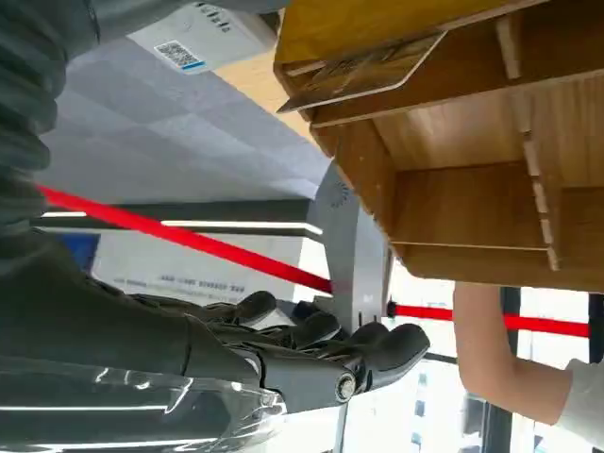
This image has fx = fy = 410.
Input: Is it the point at (272, 220) or the point at (514, 203) that's farther from the camera?
Output: the point at (272, 220)
Input: Check if the point at (341, 276) is closer to camera than the point at (441, 349).
Output: yes
Input: Range to the point at (595, 42) (inches)?
Output: around 5.6in
Input: What's the camera depth reading for the point at (419, 38) (inches)?
Output: around 6.1in
Input: Distance, the point at (441, 349) to the point at (514, 203) (inches)?
Output: around 138.4in
Input: the depth at the point at (597, 163) (inches)?
Output: around 8.7in
Input: Determine the distance from the point at (597, 163) to the point at (595, 42). Measure in inches.
Output: around 4.1in
